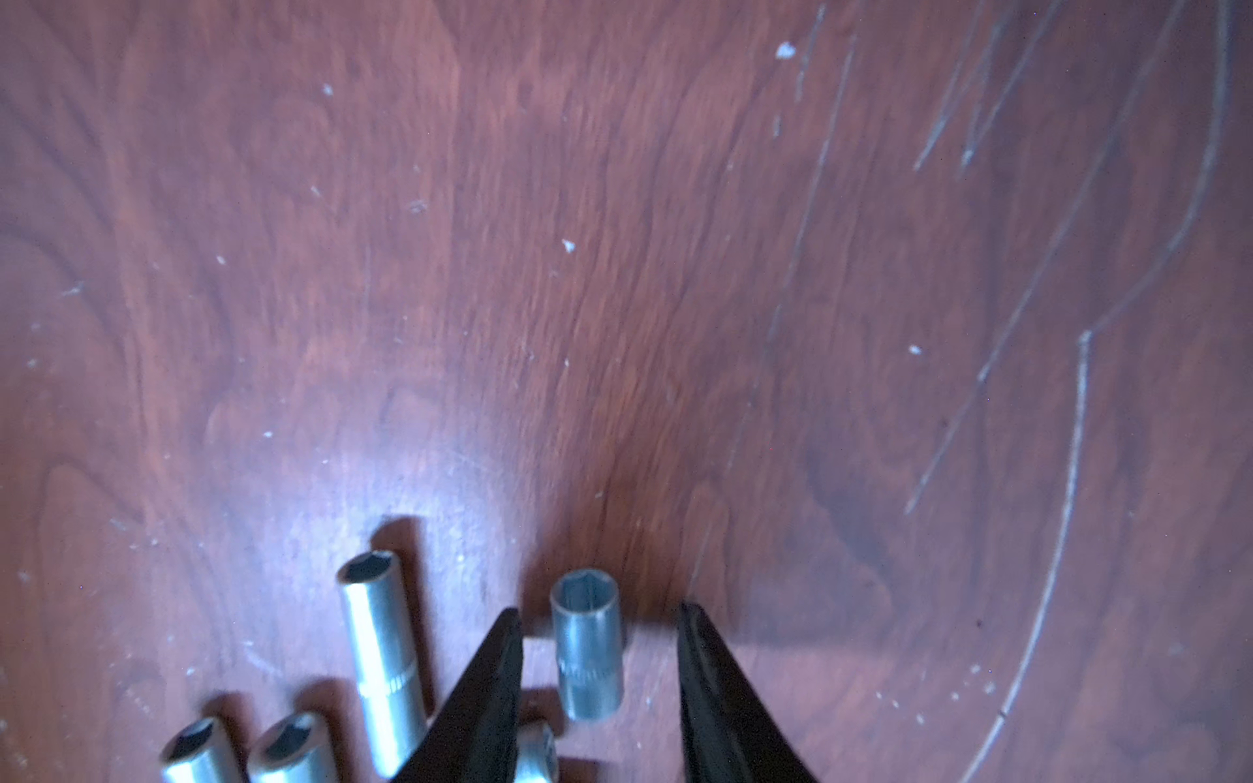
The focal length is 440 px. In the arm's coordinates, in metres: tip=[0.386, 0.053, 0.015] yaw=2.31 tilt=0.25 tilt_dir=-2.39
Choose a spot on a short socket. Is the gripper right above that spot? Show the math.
Short socket: at (198, 757)
Spot straight below the gripper: (612, 636)
Offset right in the picture ≈ -0.093 m
Offset up in the picture ≈ -0.029 m
Picture right, in the arm's axes = (cos(yaw), sin(yaw)) = (cos(2.31), sin(2.31)) = (-0.674, 0.739)
Picture up, in the arm's axes = (-sin(yaw), cos(yaw)) = (-0.739, -0.674)
Move = offset right · picture right + offset up · picture up = -0.093 · (-0.674, 0.739) + (-0.029) · (-0.739, -0.674) = (0.084, -0.049) m
Goal = tip + move = (0.386, 0.053) + (0.084, -0.049) = (0.470, 0.004) m
Distance to move = √(0.084² + (-0.049)²) = 0.097 m
Lined up (within 0.02 m)? 0.097 ≥ 0.02, so no
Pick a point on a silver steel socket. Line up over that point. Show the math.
Silver steel socket: at (372, 585)
Spot straight below the gripper: (612, 636)
Offset right in the picture ≈ -0.047 m
Offset up in the picture ≈ 0.015 m
Picture right, in the arm's axes = (cos(yaw), sin(yaw)) = (cos(2.31), sin(2.31)) = (-0.674, 0.739)
Picture up, in the arm's axes = (-sin(yaw), cos(yaw)) = (-0.739, -0.674)
Move = offset right · picture right + offset up · picture up = -0.047 · (-0.674, 0.739) + 0.015 · (-0.739, -0.674) = (0.021, -0.045) m
Goal = tip + move = (0.386, 0.053) + (0.021, -0.045) = (0.407, 0.008) m
Distance to move = √(0.021² + (-0.045)²) = 0.050 m
Lined up before moving (within 0.02 m)? 0.050 ≥ 0.02, so no
